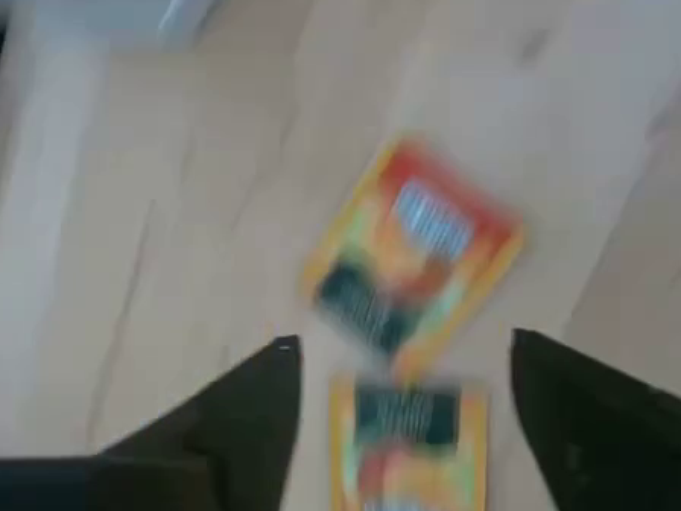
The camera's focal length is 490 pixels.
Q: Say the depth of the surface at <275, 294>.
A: 21.5 centimetres.
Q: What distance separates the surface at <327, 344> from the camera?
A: 20.9 centimetres.
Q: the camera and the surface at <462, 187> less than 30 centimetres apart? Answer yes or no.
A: Yes.
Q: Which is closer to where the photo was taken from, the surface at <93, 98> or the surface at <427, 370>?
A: The surface at <427, 370>.
